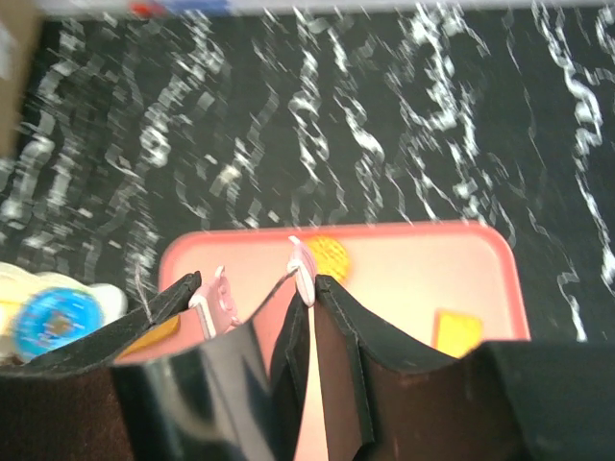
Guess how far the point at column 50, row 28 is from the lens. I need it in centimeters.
48 cm.
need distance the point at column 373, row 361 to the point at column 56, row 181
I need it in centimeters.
44 cm.
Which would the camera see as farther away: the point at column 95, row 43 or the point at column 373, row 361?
The point at column 95, row 43.
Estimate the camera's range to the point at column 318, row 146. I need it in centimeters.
42 cm.
